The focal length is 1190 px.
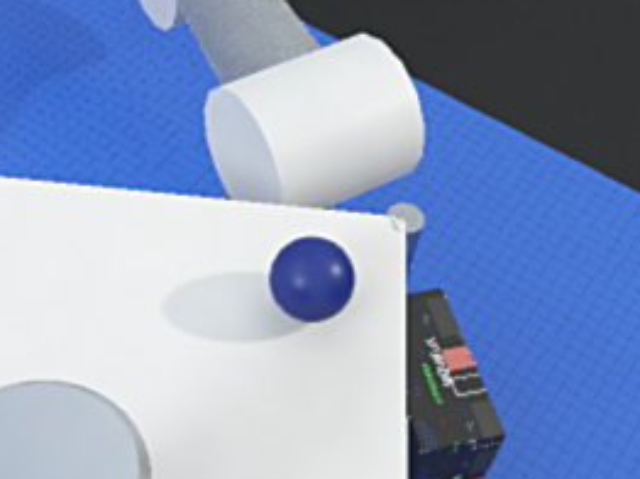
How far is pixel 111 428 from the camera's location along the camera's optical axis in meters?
0.389

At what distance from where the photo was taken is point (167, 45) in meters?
1.108

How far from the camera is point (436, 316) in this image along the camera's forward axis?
861mm

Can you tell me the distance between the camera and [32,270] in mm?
557

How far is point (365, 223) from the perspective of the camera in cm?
59.8

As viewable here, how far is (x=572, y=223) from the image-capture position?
102.7 centimetres

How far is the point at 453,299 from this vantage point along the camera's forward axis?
964 millimetres

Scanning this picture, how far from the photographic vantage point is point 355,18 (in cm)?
209.5

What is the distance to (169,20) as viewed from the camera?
94.2 centimetres

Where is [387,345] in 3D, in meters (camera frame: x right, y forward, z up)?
(0.031, 0.554, -0.049)
